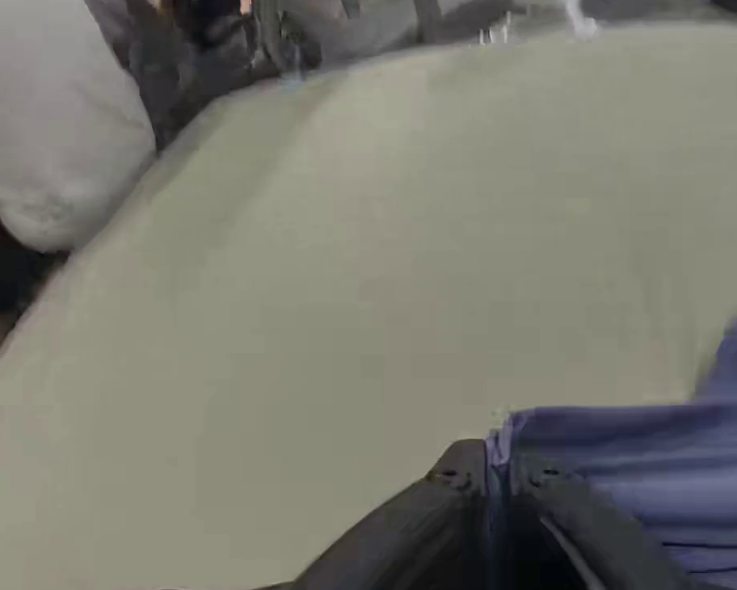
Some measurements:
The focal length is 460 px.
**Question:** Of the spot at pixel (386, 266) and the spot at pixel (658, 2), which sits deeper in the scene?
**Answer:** spot at pixel (658, 2)

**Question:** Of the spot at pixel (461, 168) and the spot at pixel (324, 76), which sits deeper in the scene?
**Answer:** spot at pixel (324, 76)

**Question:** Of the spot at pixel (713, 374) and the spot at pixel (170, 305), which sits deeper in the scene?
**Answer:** spot at pixel (170, 305)

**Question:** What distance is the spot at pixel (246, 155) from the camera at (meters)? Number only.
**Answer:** 0.735

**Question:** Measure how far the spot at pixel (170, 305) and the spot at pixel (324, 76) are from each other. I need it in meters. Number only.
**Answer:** 0.626

